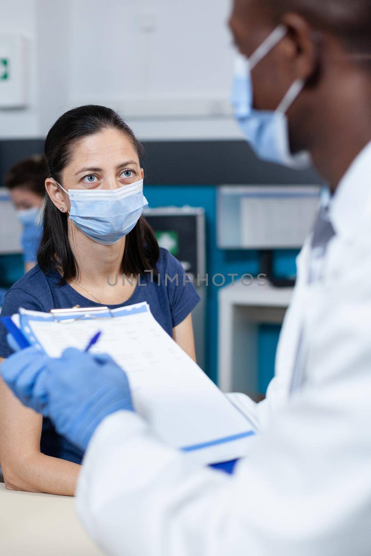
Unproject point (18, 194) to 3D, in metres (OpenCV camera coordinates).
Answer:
(-0.79, -0.40, 2.56)

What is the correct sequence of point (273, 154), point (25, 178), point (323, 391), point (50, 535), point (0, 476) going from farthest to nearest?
point (25, 178), point (0, 476), point (50, 535), point (273, 154), point (323, 391)

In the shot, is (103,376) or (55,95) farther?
(55,95)

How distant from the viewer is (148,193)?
3055mm

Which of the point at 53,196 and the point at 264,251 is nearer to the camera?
the point at 53,196

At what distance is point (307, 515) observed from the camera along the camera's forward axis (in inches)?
16.9

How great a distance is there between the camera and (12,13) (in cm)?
295

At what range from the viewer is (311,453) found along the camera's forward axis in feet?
1.44

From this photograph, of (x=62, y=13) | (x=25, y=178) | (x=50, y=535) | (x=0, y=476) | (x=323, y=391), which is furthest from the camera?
(x=62, y=13)

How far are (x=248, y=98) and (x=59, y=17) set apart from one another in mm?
2884

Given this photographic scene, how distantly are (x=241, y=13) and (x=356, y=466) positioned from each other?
44cm

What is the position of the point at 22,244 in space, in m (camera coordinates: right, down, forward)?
(-0.80, -0.16, 2.66)

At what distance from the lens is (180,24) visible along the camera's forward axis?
9.75ft

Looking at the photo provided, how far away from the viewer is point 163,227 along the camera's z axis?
282 centimetres

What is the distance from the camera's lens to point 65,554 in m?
0.69

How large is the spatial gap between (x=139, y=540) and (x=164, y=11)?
119 inches

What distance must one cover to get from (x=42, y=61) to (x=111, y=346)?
2.72 metres

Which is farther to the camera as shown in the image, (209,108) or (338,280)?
(209,108)

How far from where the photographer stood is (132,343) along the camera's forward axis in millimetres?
733

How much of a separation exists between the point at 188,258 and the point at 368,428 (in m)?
2.42

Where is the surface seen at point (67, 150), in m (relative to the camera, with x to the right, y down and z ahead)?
(-0.27, -0.29, 1.24)

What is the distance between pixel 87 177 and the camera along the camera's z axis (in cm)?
125

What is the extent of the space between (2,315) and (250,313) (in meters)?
1.81
